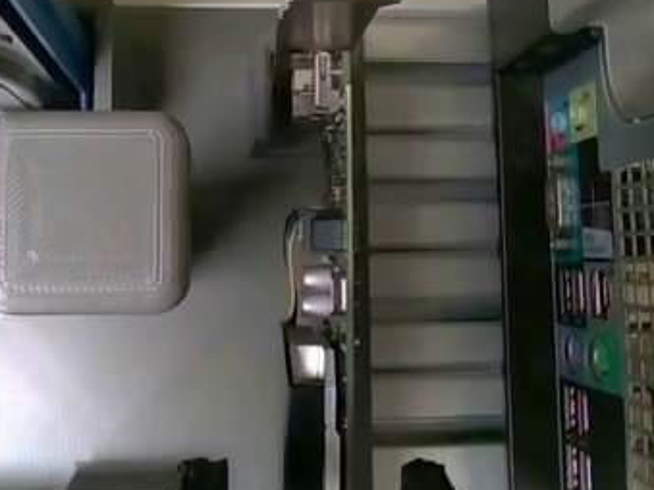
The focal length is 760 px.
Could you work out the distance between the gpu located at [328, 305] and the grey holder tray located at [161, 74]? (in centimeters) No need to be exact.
11 centimeters
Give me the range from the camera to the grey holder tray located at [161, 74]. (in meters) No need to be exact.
0.24 meters
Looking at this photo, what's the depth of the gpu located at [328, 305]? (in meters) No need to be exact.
0.17 meters
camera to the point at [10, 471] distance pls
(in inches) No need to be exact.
9 inches
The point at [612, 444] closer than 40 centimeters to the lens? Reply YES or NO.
YES
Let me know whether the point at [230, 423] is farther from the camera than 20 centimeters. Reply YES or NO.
YES
